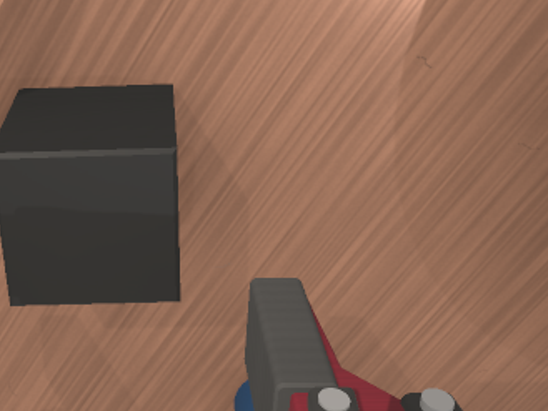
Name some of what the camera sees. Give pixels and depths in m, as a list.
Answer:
- block [89, 195]: 0.140 m

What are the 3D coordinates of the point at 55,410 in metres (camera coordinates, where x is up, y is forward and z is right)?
(-0.060, 0.214, -0.064)

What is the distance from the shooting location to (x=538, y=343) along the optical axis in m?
0.224

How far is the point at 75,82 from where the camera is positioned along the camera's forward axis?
0.540 ft

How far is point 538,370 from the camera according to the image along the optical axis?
229 millimetres

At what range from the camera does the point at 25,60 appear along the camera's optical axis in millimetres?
160

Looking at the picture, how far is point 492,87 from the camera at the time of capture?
0.181m

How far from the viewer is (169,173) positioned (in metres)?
0.140

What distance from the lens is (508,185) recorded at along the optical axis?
7.72 inches

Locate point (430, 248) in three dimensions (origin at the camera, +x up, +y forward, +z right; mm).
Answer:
(-11, 203, 40)

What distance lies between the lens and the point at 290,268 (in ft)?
0.656
